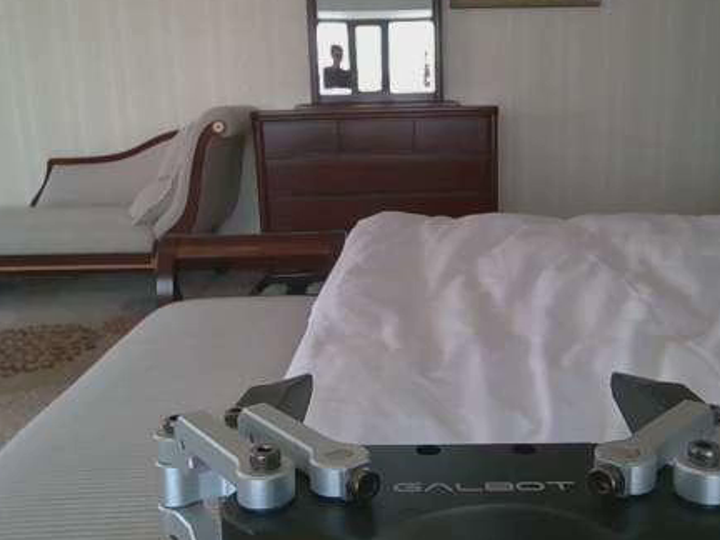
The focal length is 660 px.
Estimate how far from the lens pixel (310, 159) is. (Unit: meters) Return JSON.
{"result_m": 3.129}

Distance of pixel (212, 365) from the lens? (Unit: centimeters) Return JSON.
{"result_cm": 126.7}

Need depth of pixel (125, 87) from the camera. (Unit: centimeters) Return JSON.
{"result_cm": 356.6}

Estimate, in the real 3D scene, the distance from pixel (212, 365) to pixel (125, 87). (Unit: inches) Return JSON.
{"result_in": 108.0}

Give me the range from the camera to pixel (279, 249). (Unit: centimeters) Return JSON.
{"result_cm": 172.9}

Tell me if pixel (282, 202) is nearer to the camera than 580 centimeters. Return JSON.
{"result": true}

